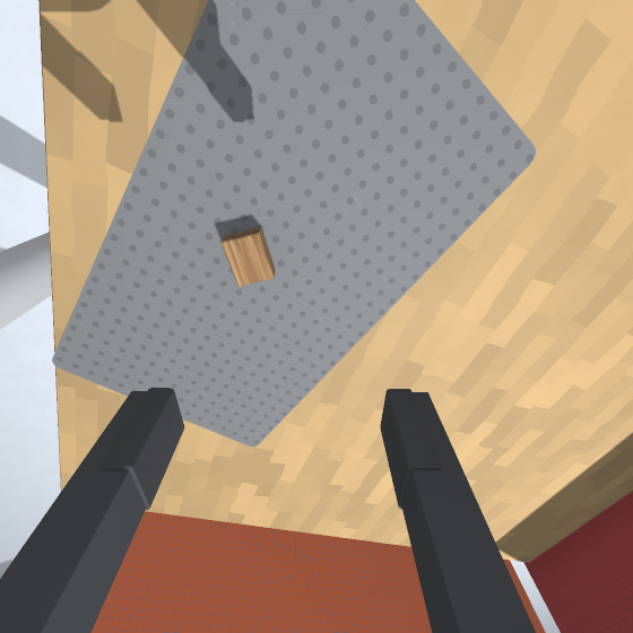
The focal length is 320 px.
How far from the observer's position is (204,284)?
0.973ft

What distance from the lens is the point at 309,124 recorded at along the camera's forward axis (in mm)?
236

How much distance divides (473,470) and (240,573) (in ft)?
1.320

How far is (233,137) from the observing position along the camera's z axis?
0.779 ft

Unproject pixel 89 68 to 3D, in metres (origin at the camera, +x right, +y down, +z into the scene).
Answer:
(-0.153, -0.168, 0.213)

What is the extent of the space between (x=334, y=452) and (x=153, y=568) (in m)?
0.334

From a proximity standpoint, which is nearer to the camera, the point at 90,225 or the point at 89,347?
the point at 90,225

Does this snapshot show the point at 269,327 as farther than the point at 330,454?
No

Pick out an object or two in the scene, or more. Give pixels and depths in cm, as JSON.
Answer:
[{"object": "block", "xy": [249, 256], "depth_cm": 26.3}]

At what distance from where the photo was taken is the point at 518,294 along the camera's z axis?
12.60 inches

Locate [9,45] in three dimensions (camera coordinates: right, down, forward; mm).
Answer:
(-651, -574, 669)

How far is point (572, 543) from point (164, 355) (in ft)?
2.547

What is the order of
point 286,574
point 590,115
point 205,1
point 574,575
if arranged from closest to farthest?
point 205,1 → point 590,115 → point 286,574 → point 574,575

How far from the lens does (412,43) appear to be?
8.46 inches

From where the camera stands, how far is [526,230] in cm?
28.6

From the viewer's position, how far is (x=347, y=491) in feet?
1.578

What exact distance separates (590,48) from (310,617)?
29.15 inches

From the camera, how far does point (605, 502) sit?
21.13 inches
